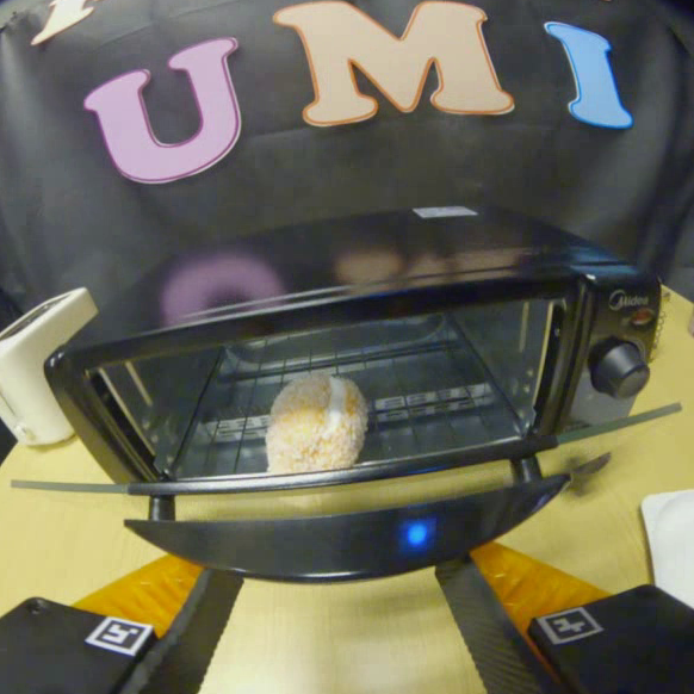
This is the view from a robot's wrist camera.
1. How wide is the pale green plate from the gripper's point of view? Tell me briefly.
There isn't a pale green plate in this view.
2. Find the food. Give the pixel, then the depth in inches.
<315, 423>, 8.0 in
